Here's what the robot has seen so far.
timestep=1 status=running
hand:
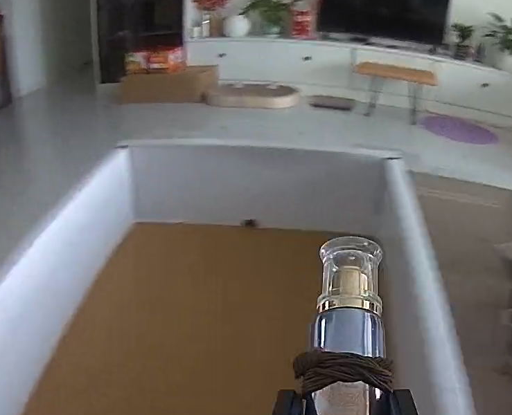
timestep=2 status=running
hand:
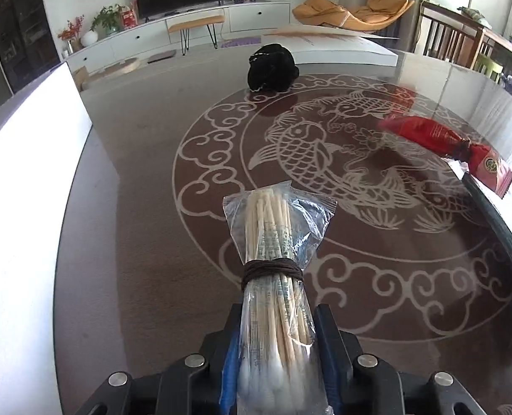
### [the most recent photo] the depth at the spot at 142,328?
Along the camera's viewing axis, the spot at 142,328 is 0.4ft out.

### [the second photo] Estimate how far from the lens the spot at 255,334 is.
Relative to the camera, the spot at 255,334 sits at a depth of 0.3ft.

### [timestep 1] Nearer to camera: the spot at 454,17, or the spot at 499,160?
Weighing the spot at 454,17 against the spot at 499,160 for camera distance, the nearer is the spot at 499,160.

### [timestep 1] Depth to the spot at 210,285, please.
The range from the camera to the spot at 210,285 is 1.3ft.

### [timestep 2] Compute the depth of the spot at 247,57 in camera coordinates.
Relative to the camera, the spot at 247,57 sits at a depth of 1.2ft.

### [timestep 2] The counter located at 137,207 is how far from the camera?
Relative to the camera, the counter located at 137,207 sits at a depth of 0.6ft.

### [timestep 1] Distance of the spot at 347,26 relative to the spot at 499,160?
The straight-line distance between the spot at 499,160 and the spot at 347,26 is 4.8ft.

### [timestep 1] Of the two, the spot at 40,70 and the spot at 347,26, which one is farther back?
Checking the spot at 40,70 against the spot at 347,26, the farther from the camera turns out to be the spot at 40,70.

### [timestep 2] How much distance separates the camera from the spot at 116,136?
From the lens, the spot at 116,136 is about 0.8ft away.

